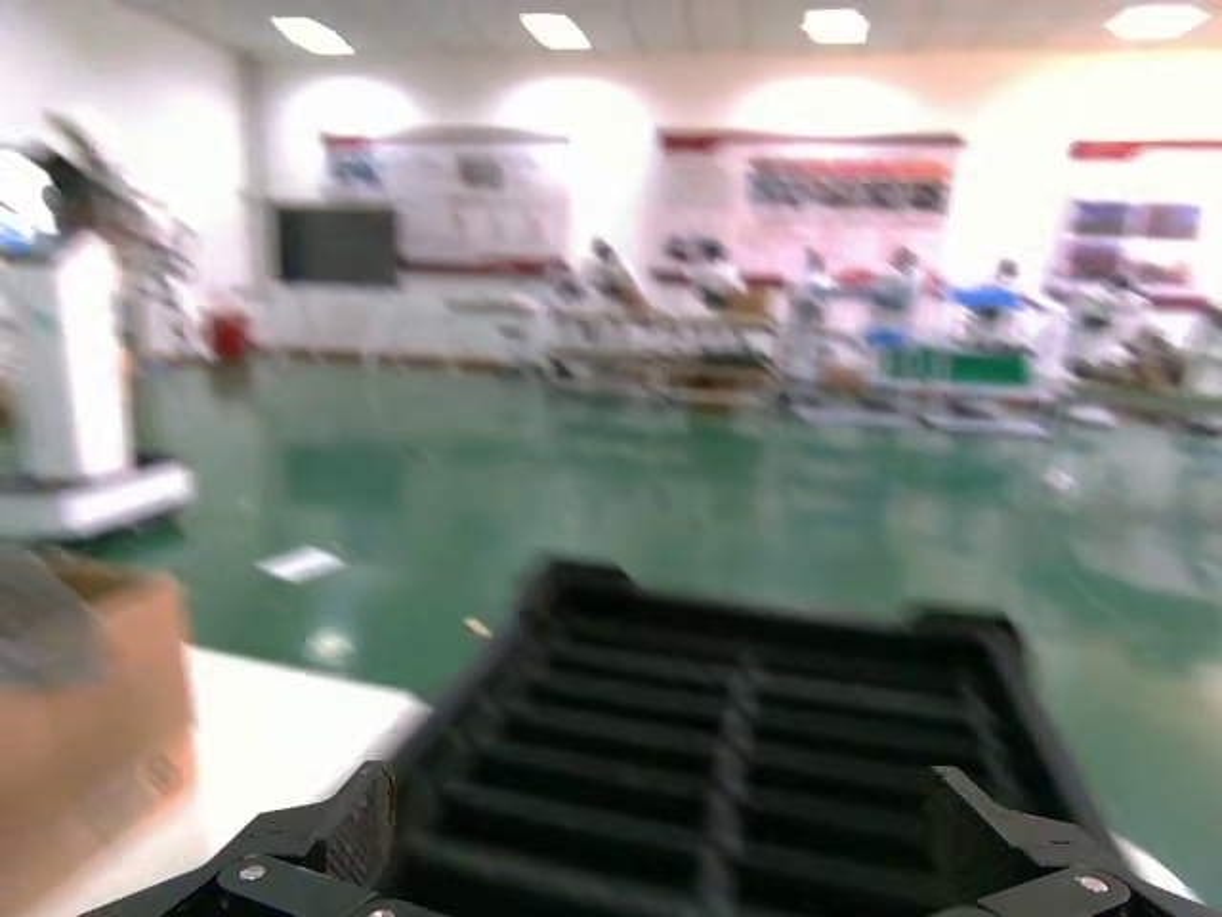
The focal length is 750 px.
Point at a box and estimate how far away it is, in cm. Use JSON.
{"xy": [96, 746], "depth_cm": 46.5}
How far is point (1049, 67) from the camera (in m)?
5.420
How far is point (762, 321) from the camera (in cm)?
581.9
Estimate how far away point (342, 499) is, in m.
3.615
